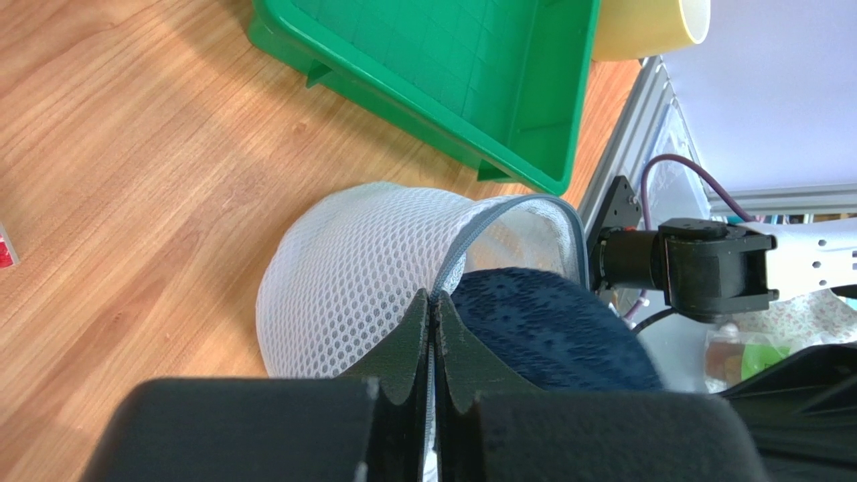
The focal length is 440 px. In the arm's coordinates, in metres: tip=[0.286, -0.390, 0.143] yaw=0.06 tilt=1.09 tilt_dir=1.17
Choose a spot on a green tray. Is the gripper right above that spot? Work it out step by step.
Green tray: pixel (465, 69)
Spot straight below the gripper: (398, 296)
Gap right in the image ≈ 0.139 m
Gap up in the image ≈ 0.166 m
Image right, in the arm's axes = (cos(yaw), sin(yaw)) = (cos(0.06), sin(0.06)) = (0.998, 0.060)
Image up, in the arm's axes = (-sin(yaw), cos(yaw)) = (-0.060, 0.998)
Move = gap right * image right + gap up * image up = 0.139 * (0.998, 0.060) + 0.166 * (-0.060, 0.998) = (0.129, 0.174) m
New position = tip + move = (0.286, -0.390) + (0.129, 0.174) = (0.415, -0.216) m
Length of the move = sqrt(0.129^2 + 0.174^2) = 0.217 m
Lined up (within 0.02 m)? 0.217 >= 0.02, so no
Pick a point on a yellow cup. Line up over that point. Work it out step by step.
Yellow cup: pixel (647, 27)
Spot straight below the gripper: (398, 296)
Gap right in the image ≈ 0.311 m
Gap up in the image ≈ 0.235 m
Image right, in the arm's axes = (cos(yaw), sin(yaw)) = (cos(0.06), sin(0.06)) = (0.998, 0.060)
Image up, in the arm's axes = (-sin(yaw), cos(yaw)) = (-0.060, 0.998)
Move = gap right * image right + gap up * image up = 0.311 * (0.998, 0.060) + 0.235 * (-0.060, 0.998) = (0.296, 0.253) m
New position = tip + move = (0.286, -0.390) + (0.296, 0.253) = (0.582, -0.137) m
Length of the move = sqrt(0.296^2 + 0.253^2) = 0.389 m
Lined up before moving (within 0.02 m)? 0.389 >= 0.02, so no
